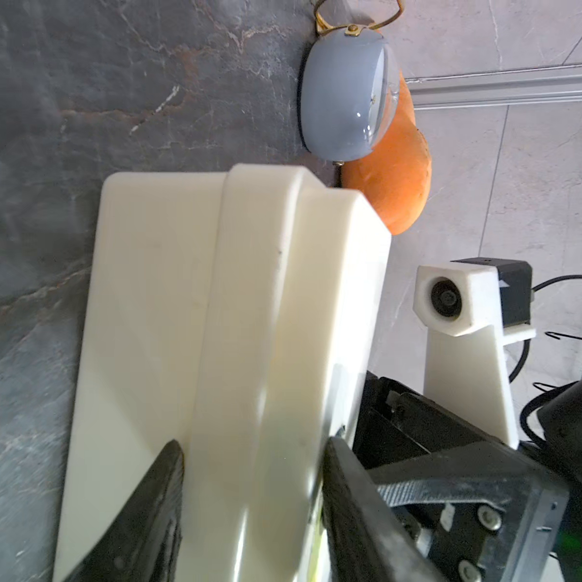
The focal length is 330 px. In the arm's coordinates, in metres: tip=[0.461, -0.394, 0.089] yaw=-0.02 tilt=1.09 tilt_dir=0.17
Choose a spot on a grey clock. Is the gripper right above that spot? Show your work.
Grey clock: pixel (343, 101)
Spot straight below the gripper: (104, 395)
Offset right in the image ≈ 0.189 m
Offset up in the image ≈ 0.120 m
Image right, in the arm's axes = (cos(yaw), sin(yaw)) = (cos(-0.02), sin(-0.02)) = (1.000, -0.020)
Image up, in the arm's axes = (-sin(yaw), cos(yaw)) = (0.020, 1.000)
Move = offset right × image right + offset up × image up = 0.189 × (1.000, -0.020) + 0.120 × (0.020, 1.000) = (0.191, 0.116) m
Target = tip + move = (0.461, -0.394) + (0.191, 0.116) = (0.652, -0.278) m
Length of the move = √(0.191² + 0.116²) = 0.223 m
Lined up (within 0.02 m)? 0.223 ≥ 0.02, so no
